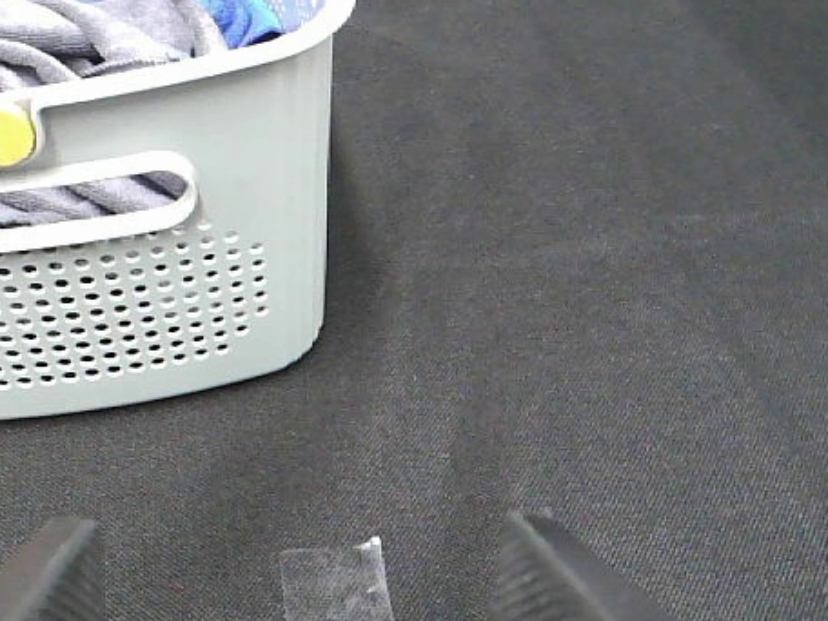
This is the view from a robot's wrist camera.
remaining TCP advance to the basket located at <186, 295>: 27.0 cm.
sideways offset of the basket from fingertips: 4.3 cm to the left.
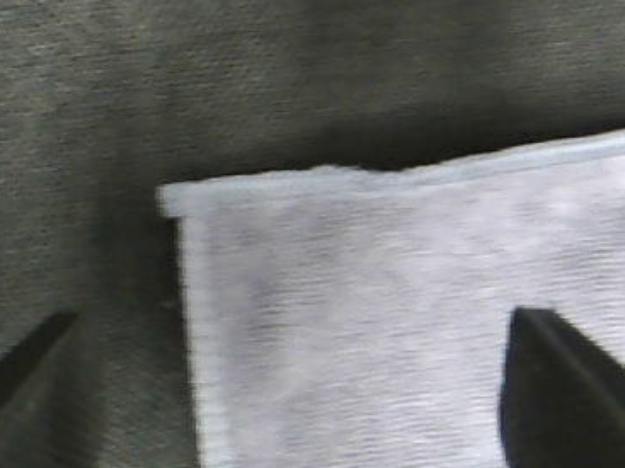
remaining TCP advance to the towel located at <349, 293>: 5.4 cm.
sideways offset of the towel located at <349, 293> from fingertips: 1.1 cm to the right.
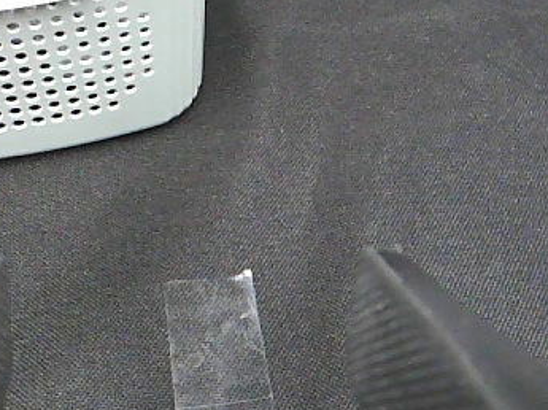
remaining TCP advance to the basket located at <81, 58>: 27.0 cm.
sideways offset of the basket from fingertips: 4.3 cm to the left.
